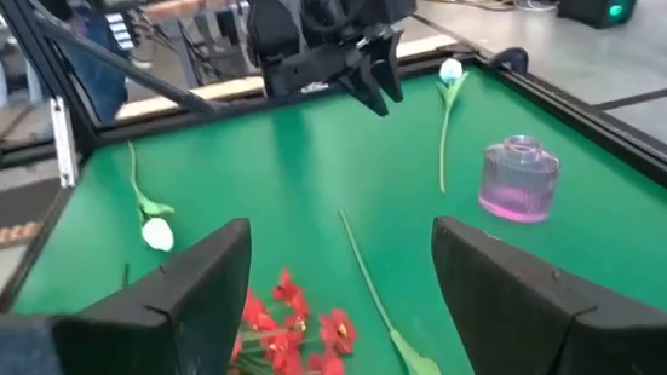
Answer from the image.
Prompt: Aligning with the green stem at column 355, row 247. Lateral correction? Vertical correction in centimetres?
Response: 4.7 cm right and 16.8 cm down

Prompt: What lateral offset separates the white tulip at column 155, row 230 from the gripper's fingertips in centimetres?
Response: 17.9 cm left

Prompt: Is the gripper going to be short of the white tulip at column 155, row 230 even after moving 10 cm in the direction it points? Yes or no?
Response: yes

Prompt: How far must you still advance to be level with the green stem at column 355, row 247 in centimetres?
Response: ~26.7 cm

